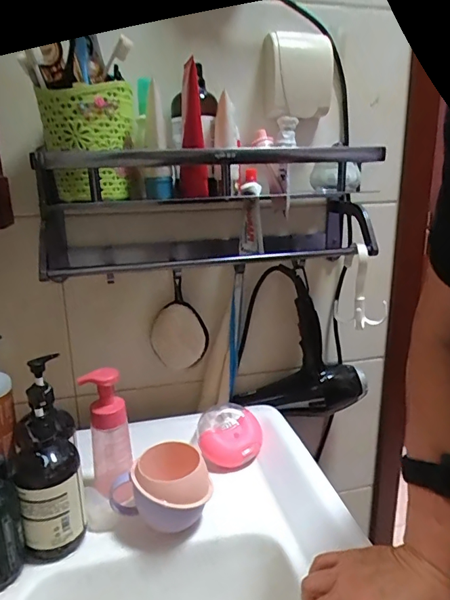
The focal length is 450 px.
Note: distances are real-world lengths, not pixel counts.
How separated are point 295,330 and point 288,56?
458 mm

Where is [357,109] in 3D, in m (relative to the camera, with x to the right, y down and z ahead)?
(0.220, -0.316, 0.744)

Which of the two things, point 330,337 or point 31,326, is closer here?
point 31,326

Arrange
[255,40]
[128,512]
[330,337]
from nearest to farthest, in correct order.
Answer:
[128,512] < [255,40] < [330,337]

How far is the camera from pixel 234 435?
680mm

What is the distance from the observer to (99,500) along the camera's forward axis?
583 millimetres

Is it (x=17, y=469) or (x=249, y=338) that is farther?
(x=249, y=338)

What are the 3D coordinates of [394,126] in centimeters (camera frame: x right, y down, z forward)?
(29.3, -29.9, 77.5)

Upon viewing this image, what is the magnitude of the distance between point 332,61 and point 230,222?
294mm

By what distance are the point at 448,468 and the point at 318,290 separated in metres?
0.45

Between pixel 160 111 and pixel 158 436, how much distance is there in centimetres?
48.8

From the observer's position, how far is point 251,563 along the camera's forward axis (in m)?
0.56

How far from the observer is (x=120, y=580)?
0.53 meters

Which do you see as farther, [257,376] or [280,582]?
[257,376]

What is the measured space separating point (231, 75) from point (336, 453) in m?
0.73

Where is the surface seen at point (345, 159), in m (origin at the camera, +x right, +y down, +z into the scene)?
(0.166, -0.194, 0.618)

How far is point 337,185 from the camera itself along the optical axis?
63.3cm

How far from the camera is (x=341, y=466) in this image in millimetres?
936

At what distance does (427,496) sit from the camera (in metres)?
0.42

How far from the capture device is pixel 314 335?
31.46 inches

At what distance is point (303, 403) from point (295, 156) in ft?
1.39

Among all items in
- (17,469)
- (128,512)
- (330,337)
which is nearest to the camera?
(17,469)

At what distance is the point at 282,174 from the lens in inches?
26.26
